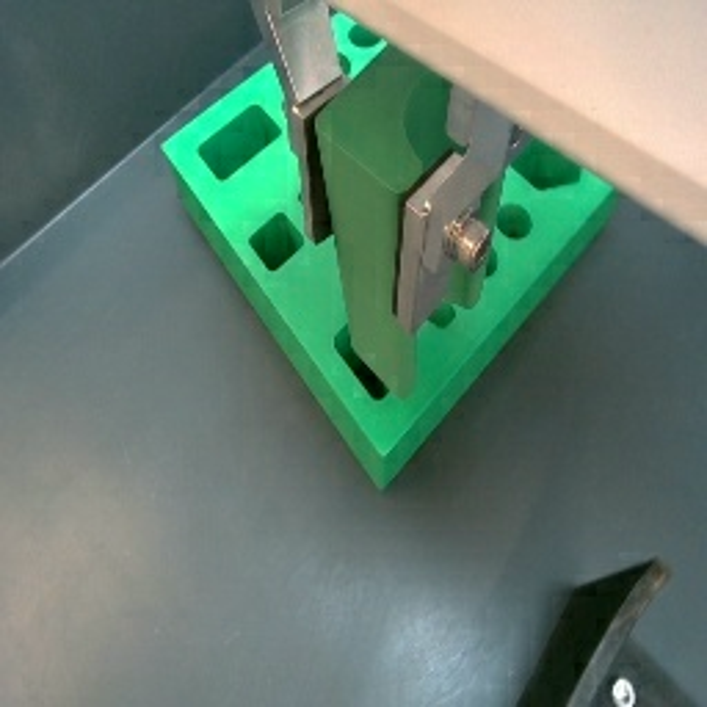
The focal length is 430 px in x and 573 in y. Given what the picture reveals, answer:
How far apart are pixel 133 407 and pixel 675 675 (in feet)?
1.06

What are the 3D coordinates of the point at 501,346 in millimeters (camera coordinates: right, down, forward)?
(97, -3, 269)

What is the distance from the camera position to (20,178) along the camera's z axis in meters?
0.32

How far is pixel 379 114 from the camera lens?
0.402ft

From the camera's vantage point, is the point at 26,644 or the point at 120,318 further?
the point at 120,318

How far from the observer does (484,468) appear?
25.6cm

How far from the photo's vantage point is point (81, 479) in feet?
0.86

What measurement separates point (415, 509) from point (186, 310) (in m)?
0.19

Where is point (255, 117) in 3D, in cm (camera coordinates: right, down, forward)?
(-6.6, -13.0, 31.6)

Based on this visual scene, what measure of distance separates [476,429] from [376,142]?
0.18 metres

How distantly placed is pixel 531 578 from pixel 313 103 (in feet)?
0.69

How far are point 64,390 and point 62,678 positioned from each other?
132 mm

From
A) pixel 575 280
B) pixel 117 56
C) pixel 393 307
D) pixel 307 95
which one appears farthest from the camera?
pixel 117 56

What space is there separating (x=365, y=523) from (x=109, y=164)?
0.31 m

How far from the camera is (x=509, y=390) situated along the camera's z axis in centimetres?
27.3

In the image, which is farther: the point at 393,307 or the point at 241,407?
the point at 241,407

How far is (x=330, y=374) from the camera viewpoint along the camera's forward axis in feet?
0.75

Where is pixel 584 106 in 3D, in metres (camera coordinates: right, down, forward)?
(0.035, -0.028, 0.063)

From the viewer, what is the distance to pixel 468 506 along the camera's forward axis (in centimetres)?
24.8

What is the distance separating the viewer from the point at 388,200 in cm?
11.7

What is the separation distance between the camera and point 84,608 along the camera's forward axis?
0.24m

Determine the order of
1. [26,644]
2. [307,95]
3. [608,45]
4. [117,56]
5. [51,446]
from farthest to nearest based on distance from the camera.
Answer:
[117,56], [51,446], [26,644], [307,95], [608,45]

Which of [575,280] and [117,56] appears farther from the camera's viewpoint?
[117,56]
